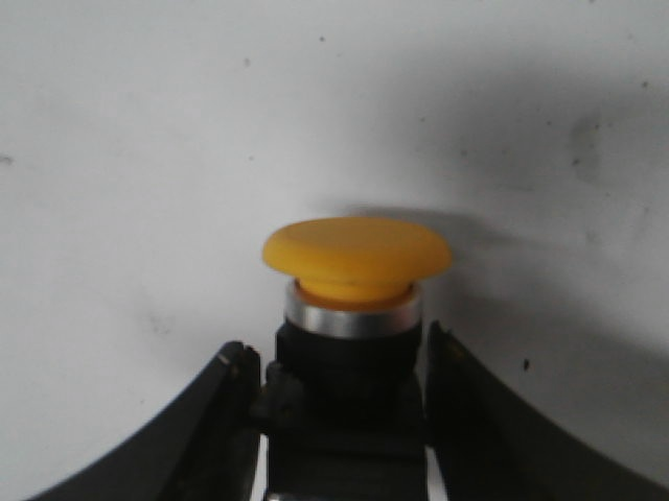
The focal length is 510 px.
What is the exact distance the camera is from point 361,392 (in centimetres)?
10.0

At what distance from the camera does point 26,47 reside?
15.5cm

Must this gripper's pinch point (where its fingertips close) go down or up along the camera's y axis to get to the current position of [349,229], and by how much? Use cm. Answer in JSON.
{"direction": "up", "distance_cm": 3.4}

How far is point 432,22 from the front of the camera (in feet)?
0.42

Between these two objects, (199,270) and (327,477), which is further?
(199,270)

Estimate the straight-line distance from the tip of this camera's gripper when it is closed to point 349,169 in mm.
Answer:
56

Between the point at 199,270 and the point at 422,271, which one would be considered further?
the point at 199,270

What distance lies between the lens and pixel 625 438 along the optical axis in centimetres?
13.8

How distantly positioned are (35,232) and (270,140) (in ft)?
0.28

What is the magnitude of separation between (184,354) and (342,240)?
8.5cm

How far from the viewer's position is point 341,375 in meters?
0.10

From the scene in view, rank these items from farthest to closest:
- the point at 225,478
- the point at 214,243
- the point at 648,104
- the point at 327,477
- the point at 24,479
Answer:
the point at 24,479 → the point at 214,243 → the point at 648,104 → the point at 327,477 → the point at 225,478

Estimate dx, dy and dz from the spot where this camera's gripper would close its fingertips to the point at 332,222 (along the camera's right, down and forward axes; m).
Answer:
(-0.003, -0.036, 0.002)

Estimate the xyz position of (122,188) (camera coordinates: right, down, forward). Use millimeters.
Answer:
(-63, -15, 157)

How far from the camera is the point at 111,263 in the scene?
163mm

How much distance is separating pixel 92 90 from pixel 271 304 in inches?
3.24

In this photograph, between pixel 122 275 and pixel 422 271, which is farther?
pixel 122 275

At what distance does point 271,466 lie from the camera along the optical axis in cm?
8.6

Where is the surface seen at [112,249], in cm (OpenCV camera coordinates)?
(-6.9, 0.4, 16.2)

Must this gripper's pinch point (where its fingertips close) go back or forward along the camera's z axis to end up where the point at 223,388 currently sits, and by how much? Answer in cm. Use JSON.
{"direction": "back", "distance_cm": 2.6}

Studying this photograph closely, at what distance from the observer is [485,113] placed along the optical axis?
0.424 feet

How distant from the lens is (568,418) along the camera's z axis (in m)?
0.14

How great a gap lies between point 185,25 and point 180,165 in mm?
38

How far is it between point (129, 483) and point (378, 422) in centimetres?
4.8

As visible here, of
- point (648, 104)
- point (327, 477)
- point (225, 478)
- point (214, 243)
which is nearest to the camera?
point (225, 478)

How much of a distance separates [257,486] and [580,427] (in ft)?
0.34

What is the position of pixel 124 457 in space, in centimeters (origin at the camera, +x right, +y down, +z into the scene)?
(-2.8, 3.0, 7.1)
